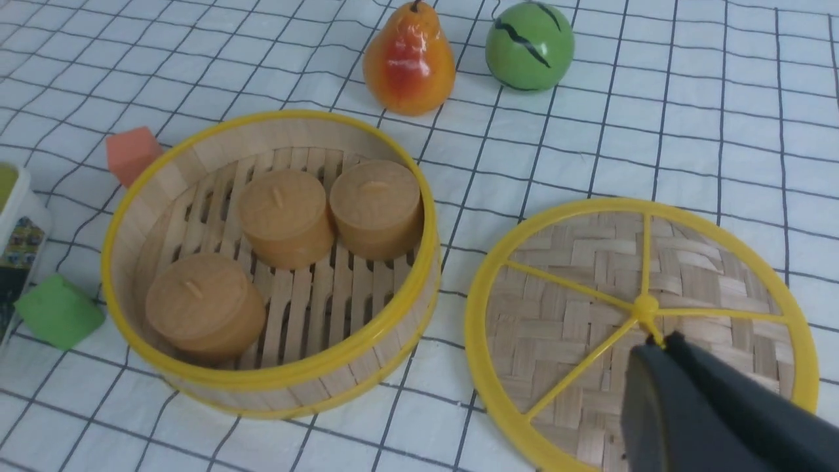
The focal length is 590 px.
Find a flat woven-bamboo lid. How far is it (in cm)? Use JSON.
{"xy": [576, 262], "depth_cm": 41.4}
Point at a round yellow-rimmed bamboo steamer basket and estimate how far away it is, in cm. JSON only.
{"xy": [262, 379], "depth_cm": 34.5}
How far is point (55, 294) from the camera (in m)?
0.414
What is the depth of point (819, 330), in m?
0.399
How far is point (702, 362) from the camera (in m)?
0.111
